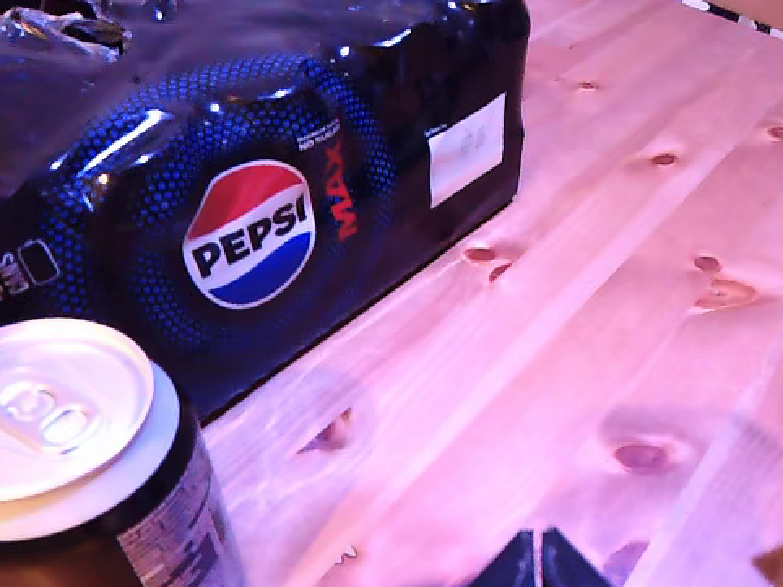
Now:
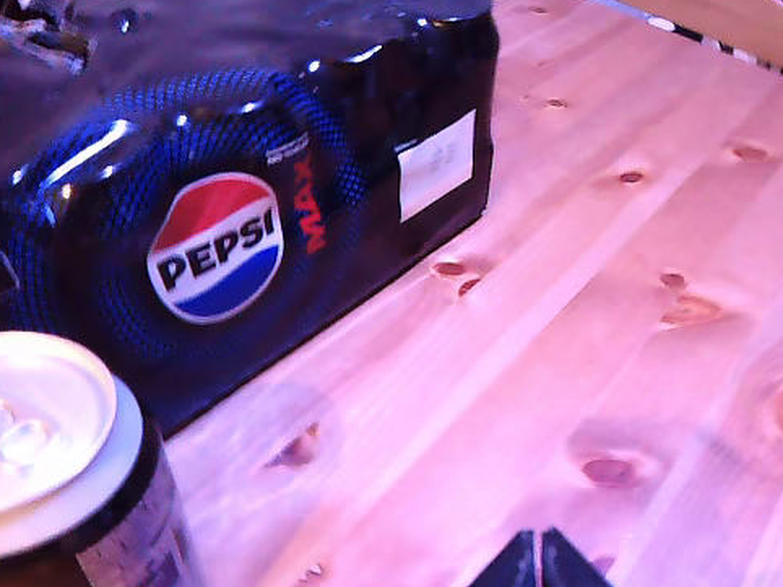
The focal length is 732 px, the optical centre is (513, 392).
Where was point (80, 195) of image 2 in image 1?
[116, 184]
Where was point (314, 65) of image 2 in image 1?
[345, 51]
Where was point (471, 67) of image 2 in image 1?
[502, 49]
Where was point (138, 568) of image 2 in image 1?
[178, 549]
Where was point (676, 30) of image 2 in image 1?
[711, 9]
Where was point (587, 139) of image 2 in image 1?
[619, 121]
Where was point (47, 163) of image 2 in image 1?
[84, 152]
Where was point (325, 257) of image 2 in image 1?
[357, 244]
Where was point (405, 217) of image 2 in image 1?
[435, 202]
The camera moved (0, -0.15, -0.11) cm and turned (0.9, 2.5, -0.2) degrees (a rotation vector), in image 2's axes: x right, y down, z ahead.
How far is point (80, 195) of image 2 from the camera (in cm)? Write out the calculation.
In image 1: (116, 184)
Lens distortion: small
With the camera's turn undone = (116, 184) rotated by (-0.9, -2.5, 0.2) degrees = (76, 190)
Shift in y = 190 - 195 = -5 px, too small to triangulate
Depth by eye: about 22.4 cm
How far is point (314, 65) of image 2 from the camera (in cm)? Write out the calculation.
In image 1: (345, 51)
Lens distortion: small
With the camera's turn undone = (345, 51) rotated by (-0.9, -2.5, 0.2) degrees = (314, 61)
Shift in y = 61 - 65 = -4 px, too small to triangulate
Depth by eye: about 29.0 cm
